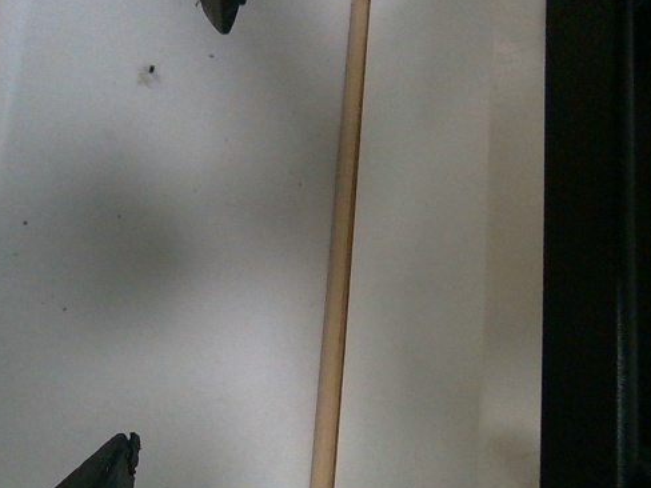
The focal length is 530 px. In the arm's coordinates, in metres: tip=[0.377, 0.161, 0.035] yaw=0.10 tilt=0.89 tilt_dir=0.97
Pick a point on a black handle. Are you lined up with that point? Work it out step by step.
Black handle: pixel (620, 314)
Where the gripper would land if lowered vertically: (86, 401)
Offset right in the image ≈ 0.019 m
Offset up in the image ≈ 0.022 m
Image right, in the arm's axes = (cos(yaw), sin(yaw)) = (cos(0.10), sin(0.10)) = (0.995, 0.100)
Image up, in the arm's axes = (-sin(yaw), cos(yaw)) = (-0.100, 0.995)
Move = offset right · image right + offset up · image up = 0.019 · (0.995, 0.100) + 0.022 · (-0.100, 0.995) = (0.017, 0.024) m
New position = tip + move = (0.377, 0.161) + (0.017, 0.024) = (0.394, 0.185) m
Distance to move = √(0.017² + 0.024²) = 0.029 m
Lined up (within 0.02 m)? 0.029 ≥ 0.02, so no
